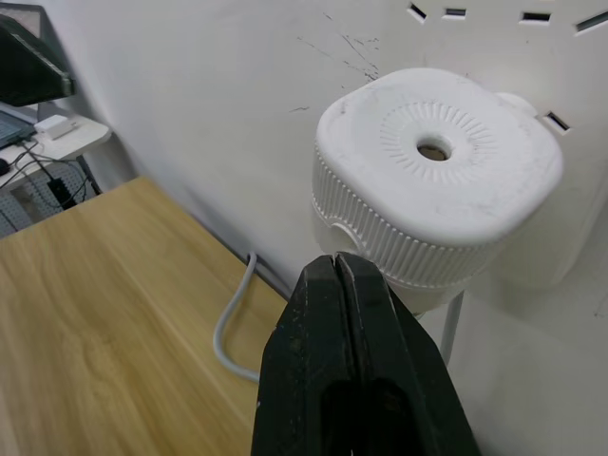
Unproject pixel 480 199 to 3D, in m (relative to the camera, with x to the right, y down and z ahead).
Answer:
(0.040, -0.006, 0.085)

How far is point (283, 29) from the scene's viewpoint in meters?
0.216

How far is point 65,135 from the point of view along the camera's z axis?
0.727m

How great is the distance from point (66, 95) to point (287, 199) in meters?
0.204

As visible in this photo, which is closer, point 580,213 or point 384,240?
point 384,240

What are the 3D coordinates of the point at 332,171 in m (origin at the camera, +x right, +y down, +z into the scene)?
(0.007, -0.014, 0.095)

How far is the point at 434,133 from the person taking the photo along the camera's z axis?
0.099 metres

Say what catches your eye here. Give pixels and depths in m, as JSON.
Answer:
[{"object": "heater", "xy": [431, 180], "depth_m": 0.089}]

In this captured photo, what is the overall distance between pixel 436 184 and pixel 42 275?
43.7cm

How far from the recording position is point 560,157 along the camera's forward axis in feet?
0.295

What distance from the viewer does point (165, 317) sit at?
1.129ft

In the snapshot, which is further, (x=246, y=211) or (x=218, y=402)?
(x=246, y=211)

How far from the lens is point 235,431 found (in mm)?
270

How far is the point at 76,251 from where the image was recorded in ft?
1.353

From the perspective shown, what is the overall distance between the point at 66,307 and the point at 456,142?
1.285 ft

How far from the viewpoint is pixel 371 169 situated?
0.299 feet

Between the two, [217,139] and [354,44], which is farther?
[217,139]

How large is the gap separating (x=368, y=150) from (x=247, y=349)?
265mm
